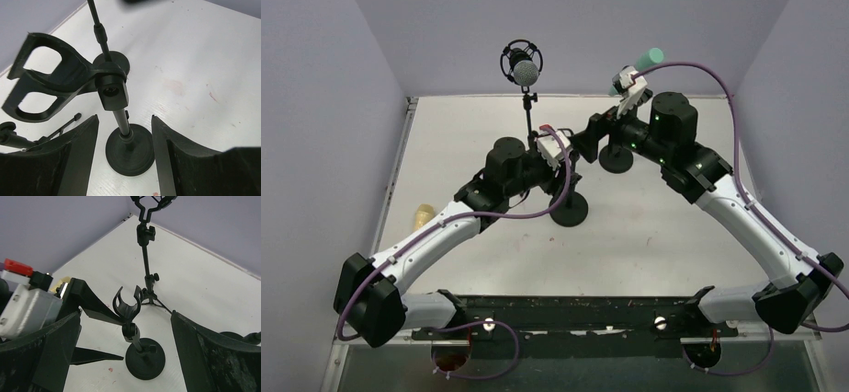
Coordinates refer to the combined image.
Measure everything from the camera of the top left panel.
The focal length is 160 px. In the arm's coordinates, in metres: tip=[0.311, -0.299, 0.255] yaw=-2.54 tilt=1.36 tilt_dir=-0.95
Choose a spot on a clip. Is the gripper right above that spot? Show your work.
Clip: pixel (79, 75)
Going straight down, the gripper lands at: (124, 120)
Error right in the image ~ -0.025 m
Error up in the image ~ 0.011 m
Image right, in the arm's axes = (cos(yaw), sin(yaw)) = (cos(-2.54), sin(-2.54)) = (-0.824, -0.566)
Image up, in the arm's axes = (-sin(yaw), cos(yaw)) = (0.566, -0.824)
Move = error right * image right + error up * image up = -0.025 * (-0.824, -0.566) + 0.011 * (0.566, -0.824) = (0.027, 0.005) m
Goal = tip + move = (0.311, -0.299) + (0.027, 0.005) = (0.338, -0.294) m
Length of the move = sqrt(0.027**2 + 0.005**2) = 0.027 m
Lined up (within 0.02 m)? 0.027 >= 0.02, so no
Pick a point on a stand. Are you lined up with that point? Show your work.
Stand: pixel (129, 153)
Going straight down, the gripper lands at: (124, 120)
Error right in the image ~ -0.011 m, ignoring height (the point only appears right of the landing spot because of the viewpoint)
Error up in the image ~ 0.007 m, ignoring height (the point only appears below the landing spot because of the viewpoint)
Image right, in the arm's axes = (cos(yaw), sin(yaw)) = (cos(-2.54), sin(-2.54)) = (-0.824, -0.566)
Image up, in the arm's axes = (-sin(yaw), cos(yaw)) = (0.566, -0.824)
Move = error right * image right + error up * image up = -0.011 * (-0.824, -0.566) + 0.007 * (0.566, -0.824) = (0.013, 0.000) m
Goal = tip + move = (0.311, -0.299) + (0.013, 0.000) = (0.324, -0.299) m
Length of the move = sqrt(0.013**2 + 0.000**2) = 0.013 m
Lined up (within 0.02 m)? 0.013 < 0.02, so yes
